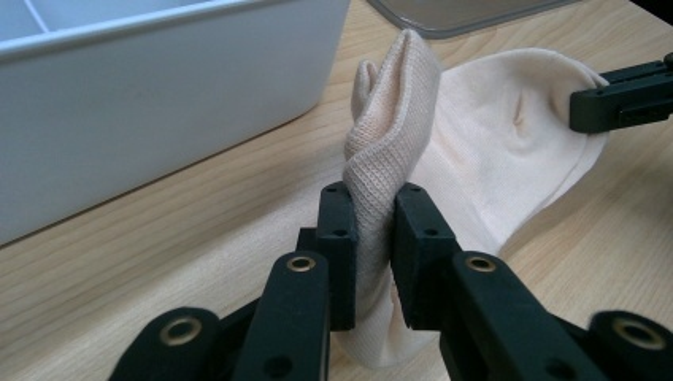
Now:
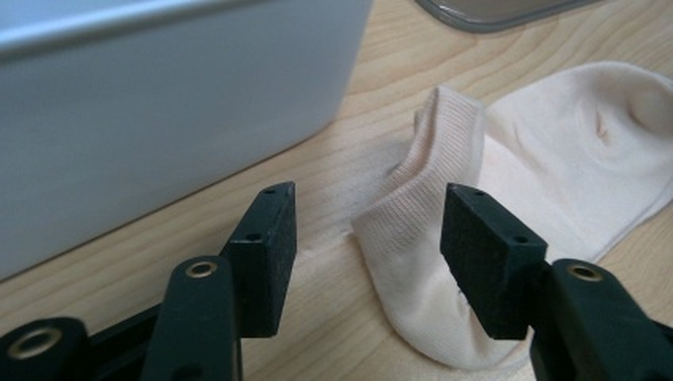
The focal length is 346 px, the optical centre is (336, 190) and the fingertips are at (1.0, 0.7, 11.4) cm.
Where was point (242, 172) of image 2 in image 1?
[249, 140]
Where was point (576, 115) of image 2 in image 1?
[498, 102]
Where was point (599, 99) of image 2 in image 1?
[522, 86]
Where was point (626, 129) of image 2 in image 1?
[541, 117]
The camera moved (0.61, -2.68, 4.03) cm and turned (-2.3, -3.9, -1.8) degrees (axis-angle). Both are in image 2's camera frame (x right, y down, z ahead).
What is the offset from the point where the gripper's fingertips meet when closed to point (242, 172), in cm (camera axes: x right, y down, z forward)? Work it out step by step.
In image 1: (249, 140)
Lens distortion: small
Corrected for the turn = (249, 140) rotated by (2.3, 3.9, 1.8) degrees = (275, 124)
Shift in y = 124 − 172 = -48 px
Pixels from centre = 124 − 190 = -66 px
Depth = (focal length × move down − pixels from centre × move ahead) ÷ shift = (346 × (-2.68) − (-66) × 4.03) ÷ (-48) = (-927.28 − (-265.98)) ÷ (-48) = -661.3 ÷ (-48) = 13.8 cm
Right of the camera = (x − centre x) × depth ÷ focal length = (242 − 336) × 13.8 ÷ 346 = -3.7 cm
Down from the camera = (y − centre y) × depth ÷ focal length = (172 − 190) × 13.8 ÷ 346 = -0.7 cm
From the fingertips = (right, down, depth) − fingertips = (-3.7, -0.7, 13.8) − (1.0, 0.7, 11.4) = (-4.7, -1.4, 2.4) cm
Between the fingers? no
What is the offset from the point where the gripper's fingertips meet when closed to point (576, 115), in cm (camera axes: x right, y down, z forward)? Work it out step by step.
In image 1: (498, 102)
Lens distortion: too large to triangulate
Depth ≈ 17.5 cm
Right of the camera ≈ 12.3 cm
Down from the camera ≈ -3.9 cm
From the fingertips = (right, down, depth) − fingertips = (12.3, -3.9, 17.5) − (1.0, 0.7, 11.4) = (11.3, -4.6, 6.1) cm
Between the fingers? no
